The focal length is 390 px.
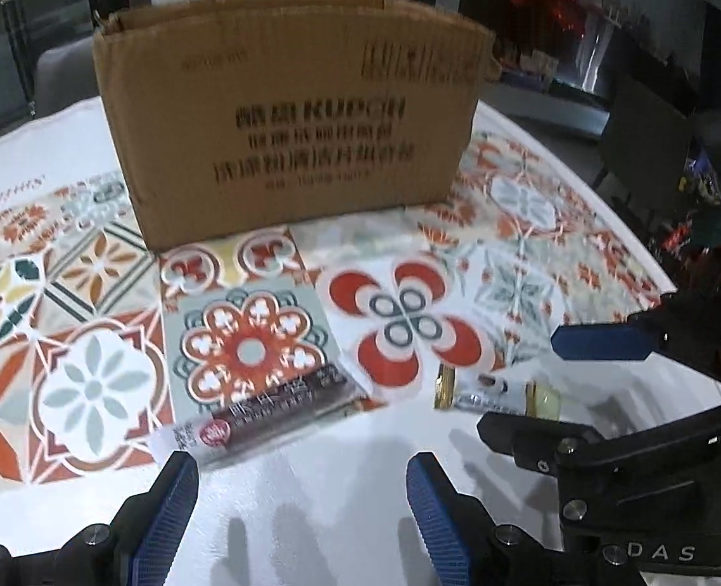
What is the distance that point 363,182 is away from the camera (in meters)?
0.27

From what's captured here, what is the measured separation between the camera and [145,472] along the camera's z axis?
147 mm

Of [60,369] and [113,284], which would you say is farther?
[113,284]

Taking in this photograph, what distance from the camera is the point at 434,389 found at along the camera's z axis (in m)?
0.20

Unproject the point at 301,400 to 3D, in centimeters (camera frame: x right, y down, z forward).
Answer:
(-2.6, 4.8, 16.7)

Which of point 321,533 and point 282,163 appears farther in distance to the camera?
point 282,163

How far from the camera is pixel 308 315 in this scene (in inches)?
8.70

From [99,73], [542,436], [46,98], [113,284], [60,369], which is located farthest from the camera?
[46,98]

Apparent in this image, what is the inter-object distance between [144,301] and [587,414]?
0.28 m

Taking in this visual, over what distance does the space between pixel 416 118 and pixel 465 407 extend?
180 mm

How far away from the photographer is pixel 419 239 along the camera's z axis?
281 millimetres

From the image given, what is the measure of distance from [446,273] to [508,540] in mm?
204

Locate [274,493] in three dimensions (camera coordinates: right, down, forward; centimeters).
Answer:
(-3.7, 8.8, 15.3)

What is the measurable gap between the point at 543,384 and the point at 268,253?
0.19 metres

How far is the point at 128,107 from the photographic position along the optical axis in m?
0.16

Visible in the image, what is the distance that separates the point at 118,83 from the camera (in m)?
0.14

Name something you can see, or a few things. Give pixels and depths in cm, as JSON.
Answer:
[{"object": "dark long snack pack", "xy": [272, 407], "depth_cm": 16.3}, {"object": "cardboard box", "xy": [293, 118], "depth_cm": 20.7}]

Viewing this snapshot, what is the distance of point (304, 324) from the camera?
21.7cm
